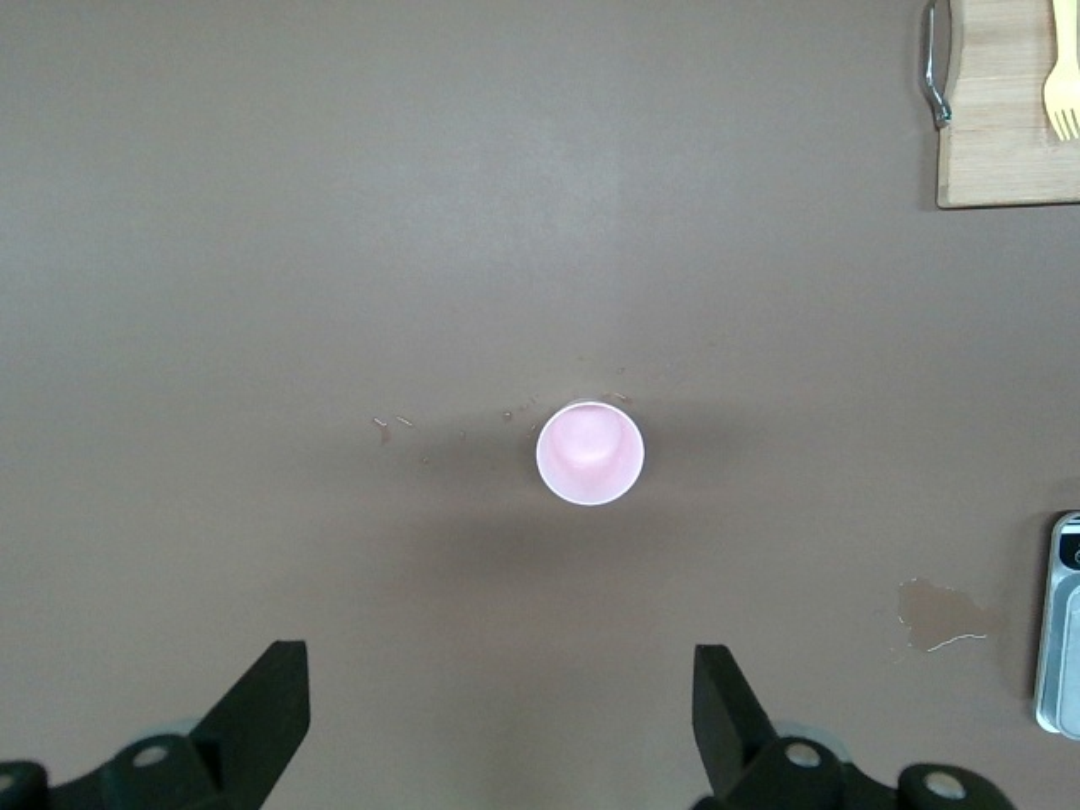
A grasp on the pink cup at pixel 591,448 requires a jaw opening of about 8.6 cm.
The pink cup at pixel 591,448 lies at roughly 52.9 cm from the camera.
